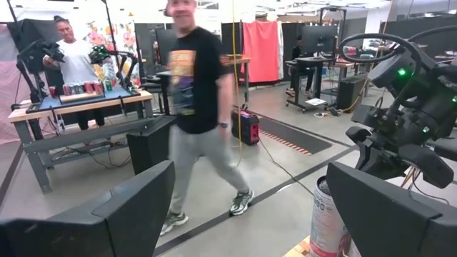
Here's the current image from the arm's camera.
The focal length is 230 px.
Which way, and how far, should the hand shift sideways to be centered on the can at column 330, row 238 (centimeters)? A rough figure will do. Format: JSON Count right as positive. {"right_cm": 14}
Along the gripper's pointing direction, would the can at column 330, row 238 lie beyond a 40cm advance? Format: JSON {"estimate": false}
